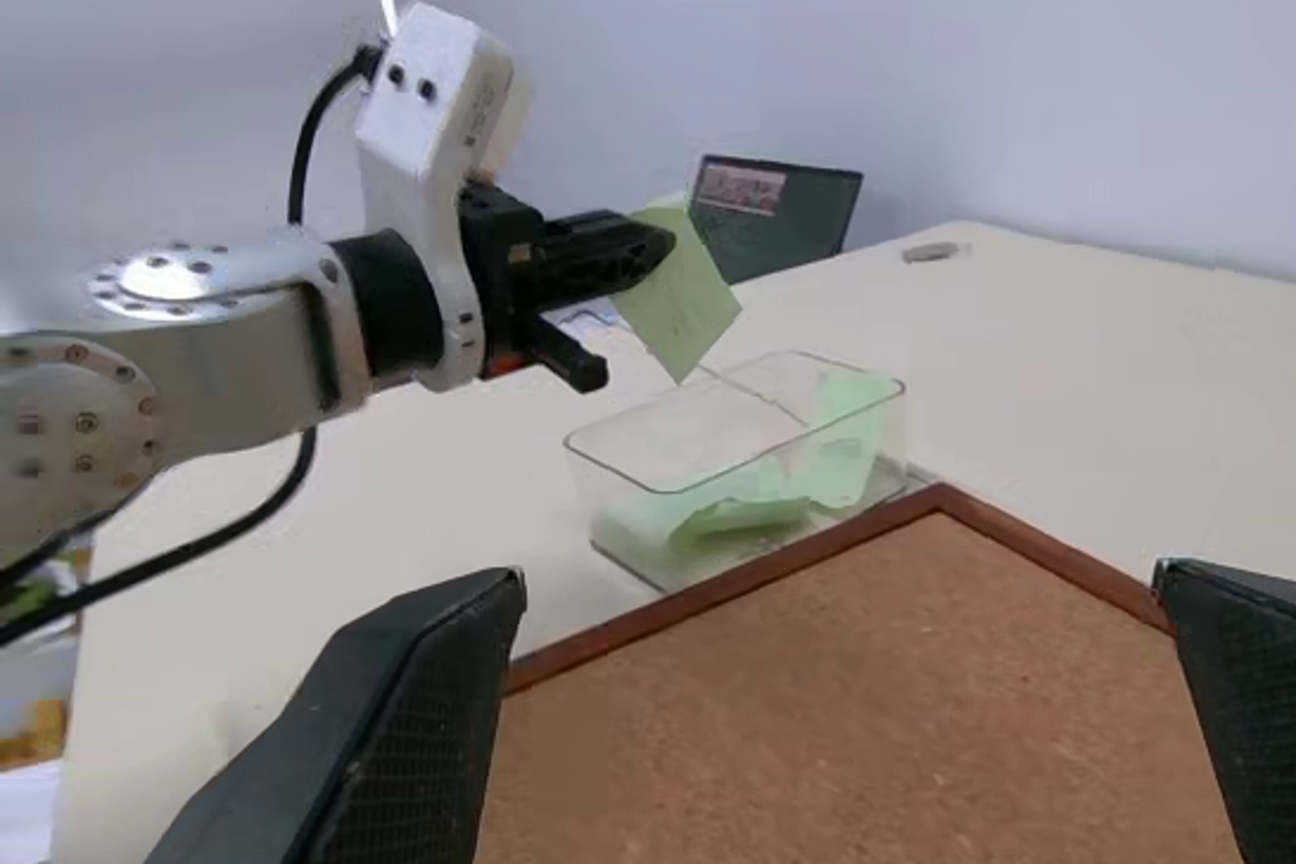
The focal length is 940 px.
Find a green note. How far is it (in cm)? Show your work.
Pixel: (682, 295)
Edge pixels: (622, 316), (714, 266)
Apparent span = √((714 - 622)² + (316 - 266)²) = 105 px
True span ≈ 4.5 cm
Depth = focal length × true span / apparent span = 940 × 4.5 / 105 = 40.3 cm
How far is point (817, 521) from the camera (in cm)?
45.3
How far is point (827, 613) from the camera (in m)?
0.367
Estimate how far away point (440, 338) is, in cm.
30.6
